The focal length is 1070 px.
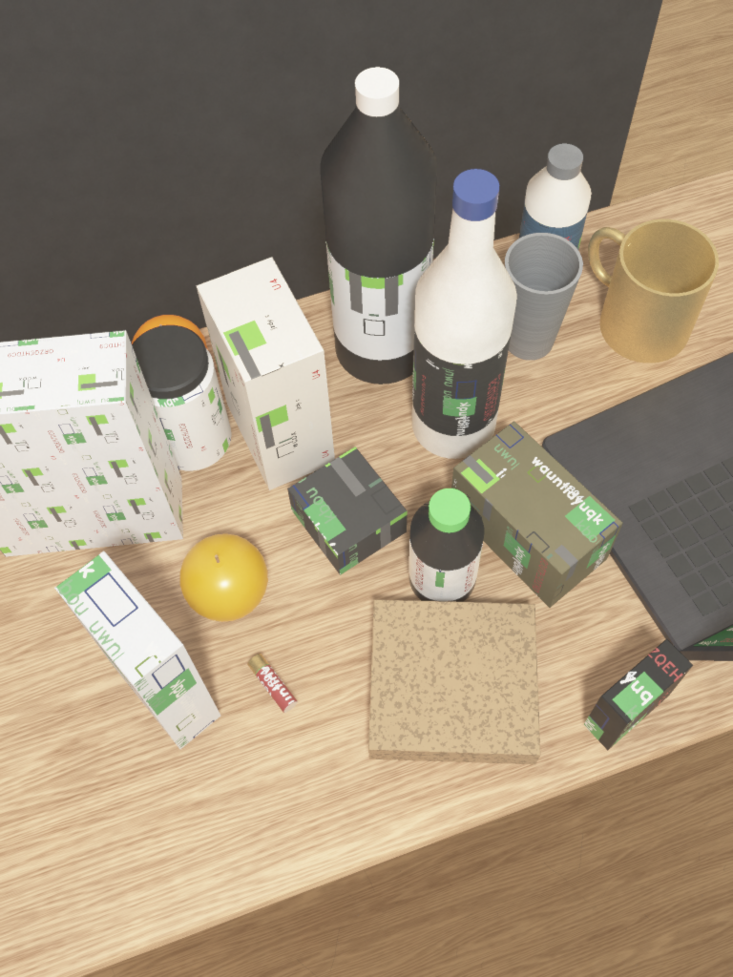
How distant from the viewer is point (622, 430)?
94.7 cm

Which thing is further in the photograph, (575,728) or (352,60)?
(352,60)

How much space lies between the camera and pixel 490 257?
2.465 feet

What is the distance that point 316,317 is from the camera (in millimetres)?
1025

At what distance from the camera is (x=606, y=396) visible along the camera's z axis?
97.7 centimetres

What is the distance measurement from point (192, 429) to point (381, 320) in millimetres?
183

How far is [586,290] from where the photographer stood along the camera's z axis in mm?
1033

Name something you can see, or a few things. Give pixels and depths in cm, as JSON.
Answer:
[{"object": "box", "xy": [454, 682], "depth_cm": 82.4}, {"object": "bottle", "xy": [445, 548], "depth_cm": 79.7}]

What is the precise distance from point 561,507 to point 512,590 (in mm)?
91

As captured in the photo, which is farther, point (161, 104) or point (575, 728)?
point (161, 104)

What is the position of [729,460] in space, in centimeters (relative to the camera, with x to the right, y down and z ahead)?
(31.5, -2.4, 92.9)

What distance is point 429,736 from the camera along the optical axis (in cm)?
80.6

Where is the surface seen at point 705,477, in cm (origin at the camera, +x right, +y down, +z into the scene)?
(29.3, -0.9, 92.3)

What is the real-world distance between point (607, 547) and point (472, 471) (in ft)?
0.41

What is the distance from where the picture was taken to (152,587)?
0.90 meters

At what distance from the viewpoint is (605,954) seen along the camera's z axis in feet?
5.08

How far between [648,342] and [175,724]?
1.738 ft

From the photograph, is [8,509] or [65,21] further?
[65,21]
